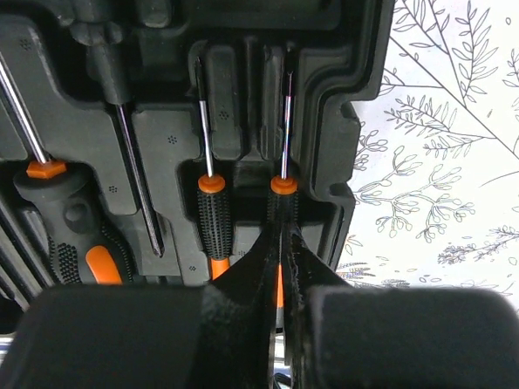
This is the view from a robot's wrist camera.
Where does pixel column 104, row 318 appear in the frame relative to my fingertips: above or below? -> In the frame, pixel column 104, row 318 is below the fingertips.
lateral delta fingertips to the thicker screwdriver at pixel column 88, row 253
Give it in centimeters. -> Just about 8.5 cm left.
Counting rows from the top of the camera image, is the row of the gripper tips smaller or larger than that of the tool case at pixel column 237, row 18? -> The row number is larger for the gripper tips.
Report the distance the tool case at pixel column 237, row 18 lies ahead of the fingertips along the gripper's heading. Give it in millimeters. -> The tool case at pixel column 237, row 18: 35 mm.
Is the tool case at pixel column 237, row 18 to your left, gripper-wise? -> yep
